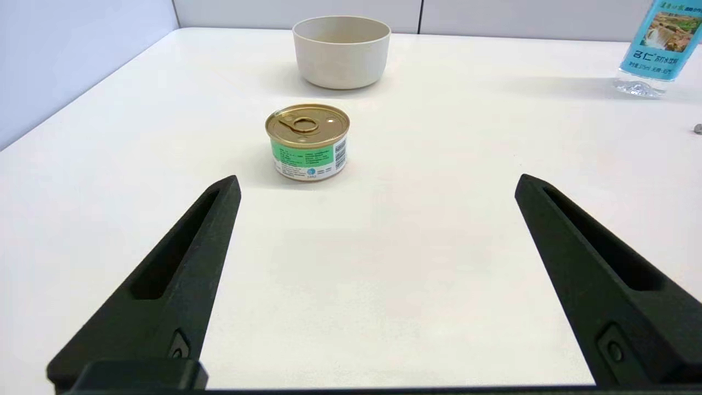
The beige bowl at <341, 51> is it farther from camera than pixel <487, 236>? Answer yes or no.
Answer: Yes
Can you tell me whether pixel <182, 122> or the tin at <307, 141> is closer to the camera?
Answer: tin at <307, 141>
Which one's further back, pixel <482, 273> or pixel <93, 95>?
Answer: pixel <93, 95>
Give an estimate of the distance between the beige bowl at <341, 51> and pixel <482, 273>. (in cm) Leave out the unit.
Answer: 26.9
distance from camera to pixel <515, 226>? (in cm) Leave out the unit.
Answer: 25.8
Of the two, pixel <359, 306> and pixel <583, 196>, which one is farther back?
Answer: pixel <583, 196>
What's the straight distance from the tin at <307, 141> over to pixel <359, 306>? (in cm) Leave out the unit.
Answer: 13.2
